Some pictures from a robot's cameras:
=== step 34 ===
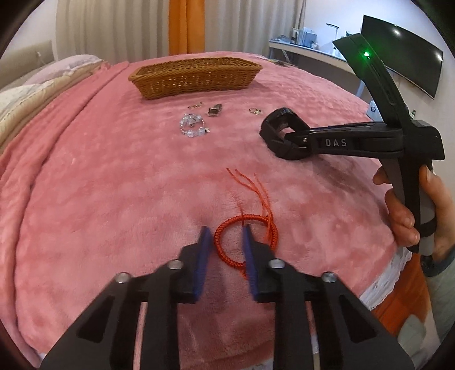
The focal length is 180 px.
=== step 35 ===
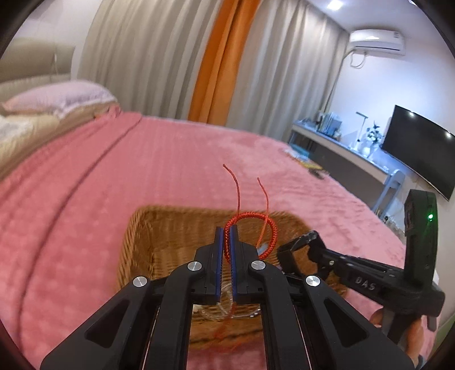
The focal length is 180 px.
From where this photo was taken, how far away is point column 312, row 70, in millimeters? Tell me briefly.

1701 mm or so.

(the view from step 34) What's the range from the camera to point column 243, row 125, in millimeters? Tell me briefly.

Estimated at 231 mm.

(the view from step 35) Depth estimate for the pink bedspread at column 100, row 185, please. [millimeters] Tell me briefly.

About 326 mm.

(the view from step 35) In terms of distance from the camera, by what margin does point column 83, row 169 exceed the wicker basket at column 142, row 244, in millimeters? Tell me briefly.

Point column 83, row 169 sits 132 mm further back.

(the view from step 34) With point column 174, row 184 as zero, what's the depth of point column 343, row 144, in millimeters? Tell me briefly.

Estimated -40 mm.

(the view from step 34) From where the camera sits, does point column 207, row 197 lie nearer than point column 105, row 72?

yep

